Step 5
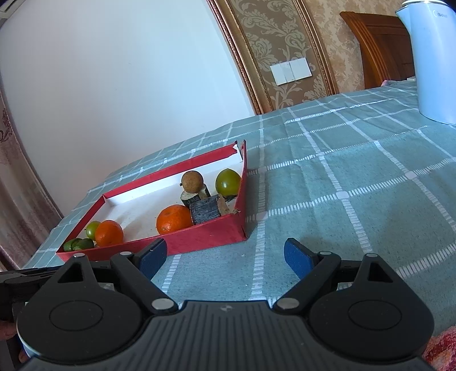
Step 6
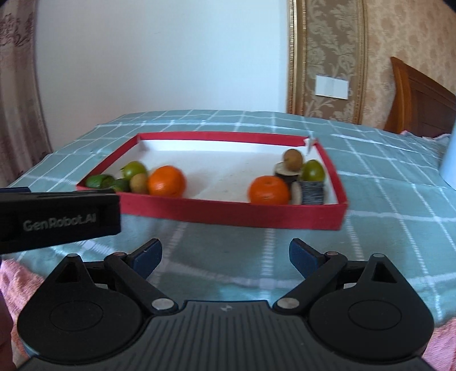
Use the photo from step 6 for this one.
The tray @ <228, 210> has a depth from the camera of 204 mm.
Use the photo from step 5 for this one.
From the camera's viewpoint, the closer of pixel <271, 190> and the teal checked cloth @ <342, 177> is the teal checked cloth @ <342, 177>.
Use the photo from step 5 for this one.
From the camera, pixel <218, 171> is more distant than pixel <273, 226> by 154 mm.
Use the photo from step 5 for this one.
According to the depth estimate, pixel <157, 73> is 803 mm from the camera.
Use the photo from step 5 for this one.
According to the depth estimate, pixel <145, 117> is 881 mm from the camera.
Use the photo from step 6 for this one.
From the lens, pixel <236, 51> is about 764 mm away.
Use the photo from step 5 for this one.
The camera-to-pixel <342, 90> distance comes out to 868 mm.
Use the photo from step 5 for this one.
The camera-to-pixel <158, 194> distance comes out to 374 mm.
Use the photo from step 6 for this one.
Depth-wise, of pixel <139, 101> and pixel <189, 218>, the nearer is pixel <189, 218>.
